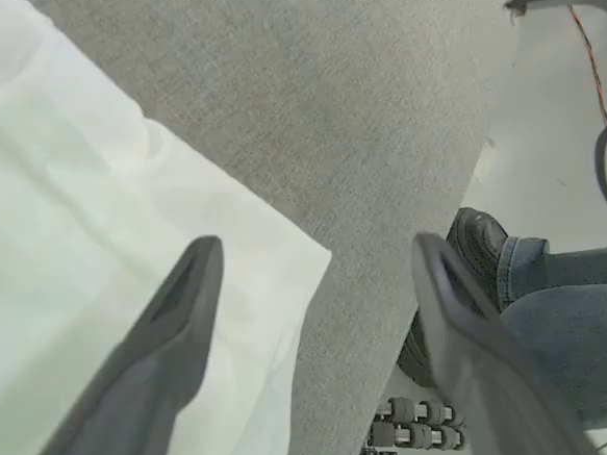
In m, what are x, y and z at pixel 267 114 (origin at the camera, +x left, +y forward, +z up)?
(0.013, 0.182, 0.041)

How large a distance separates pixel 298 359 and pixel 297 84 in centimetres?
10.2

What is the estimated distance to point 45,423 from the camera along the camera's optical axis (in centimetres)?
11.4

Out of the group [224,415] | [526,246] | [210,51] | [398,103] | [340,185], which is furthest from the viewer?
[526,246]

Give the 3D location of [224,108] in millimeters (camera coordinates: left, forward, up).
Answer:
(27, 172, 40)

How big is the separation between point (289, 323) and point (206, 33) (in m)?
0.105

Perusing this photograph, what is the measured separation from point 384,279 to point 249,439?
8.4cm

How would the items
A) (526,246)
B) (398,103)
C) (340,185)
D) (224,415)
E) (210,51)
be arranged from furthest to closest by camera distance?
(526,246)
(398,103)
(340,185)
(210,51)
(224,415)

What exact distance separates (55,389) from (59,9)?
4.37 inches

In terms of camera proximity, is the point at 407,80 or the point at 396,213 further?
the point at 407,80

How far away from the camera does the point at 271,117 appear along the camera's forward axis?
0.183m

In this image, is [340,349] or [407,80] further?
[407,80]

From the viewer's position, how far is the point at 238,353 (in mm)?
153

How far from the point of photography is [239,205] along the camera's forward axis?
0.164 m

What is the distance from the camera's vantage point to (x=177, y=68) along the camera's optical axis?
0.169 metres

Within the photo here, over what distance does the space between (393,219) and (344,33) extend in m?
0.084

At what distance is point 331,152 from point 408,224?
52 millimetres

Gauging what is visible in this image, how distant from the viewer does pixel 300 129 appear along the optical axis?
0.191m

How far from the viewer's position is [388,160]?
223mm

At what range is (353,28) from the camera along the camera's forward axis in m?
0.229

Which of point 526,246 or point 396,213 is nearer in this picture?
point 396,213

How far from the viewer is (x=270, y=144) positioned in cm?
17.9

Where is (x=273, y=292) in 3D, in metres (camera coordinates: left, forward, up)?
(0.010, 0.167, -0.021)
